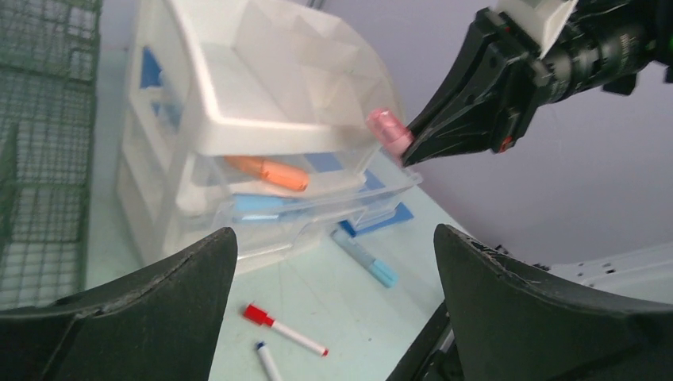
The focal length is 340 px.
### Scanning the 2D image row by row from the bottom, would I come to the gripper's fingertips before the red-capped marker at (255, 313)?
No

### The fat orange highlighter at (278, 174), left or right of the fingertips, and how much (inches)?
Left 2.2 inches

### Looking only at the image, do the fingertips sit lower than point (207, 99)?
Yes

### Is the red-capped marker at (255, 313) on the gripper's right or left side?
Left

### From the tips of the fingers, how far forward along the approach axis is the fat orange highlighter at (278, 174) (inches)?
5.7 inches

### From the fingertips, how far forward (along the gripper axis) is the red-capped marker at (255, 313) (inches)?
2.1 inches

